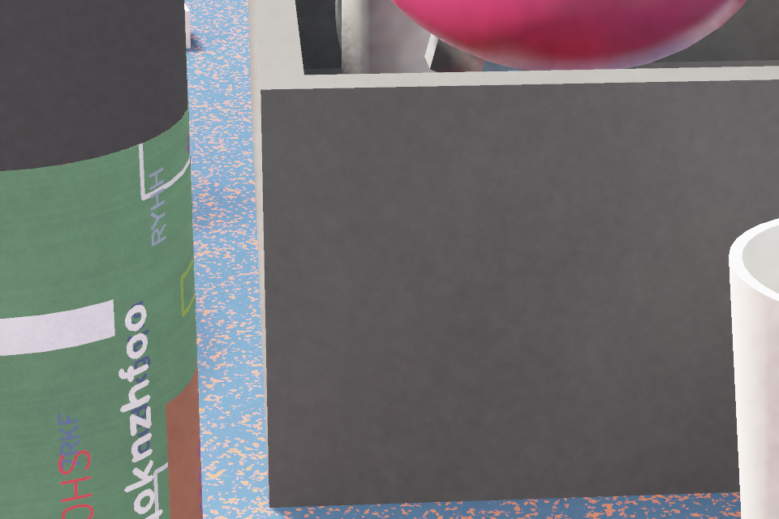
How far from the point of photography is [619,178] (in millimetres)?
544

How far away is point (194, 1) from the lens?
41.13 inches

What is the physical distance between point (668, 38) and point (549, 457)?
0.156 m

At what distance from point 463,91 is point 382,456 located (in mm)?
106

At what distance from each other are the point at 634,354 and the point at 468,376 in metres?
0.045

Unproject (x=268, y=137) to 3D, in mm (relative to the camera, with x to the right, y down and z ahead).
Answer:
(-31, -31, 533)

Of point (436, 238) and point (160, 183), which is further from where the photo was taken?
point (436, 238)

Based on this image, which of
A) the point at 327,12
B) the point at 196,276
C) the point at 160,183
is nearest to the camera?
the point at 160,183

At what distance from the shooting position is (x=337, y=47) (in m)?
0.929

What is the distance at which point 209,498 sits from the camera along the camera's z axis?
57.9 centimetres

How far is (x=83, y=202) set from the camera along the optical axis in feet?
1.293

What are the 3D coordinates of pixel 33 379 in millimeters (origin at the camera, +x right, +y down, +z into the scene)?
(-68, 23, 403)

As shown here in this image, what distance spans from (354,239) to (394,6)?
24.3 cm

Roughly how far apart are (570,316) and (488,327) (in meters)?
0.022

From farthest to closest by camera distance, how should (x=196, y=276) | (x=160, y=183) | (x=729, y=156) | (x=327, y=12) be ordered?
(x=327, y=12) > (x=196, y=276) > (x=729, y=156) > (x=160, y=183)

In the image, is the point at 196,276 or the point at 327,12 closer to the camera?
the point at 196,276

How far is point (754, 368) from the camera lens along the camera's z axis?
19.18 inches

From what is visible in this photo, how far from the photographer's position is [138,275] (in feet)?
1.340

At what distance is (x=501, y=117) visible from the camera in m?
0.535

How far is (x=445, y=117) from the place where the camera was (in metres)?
0.534

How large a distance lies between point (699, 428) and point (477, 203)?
0.302ft

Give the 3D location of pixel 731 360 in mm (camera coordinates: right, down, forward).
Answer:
(92, 27, 567)
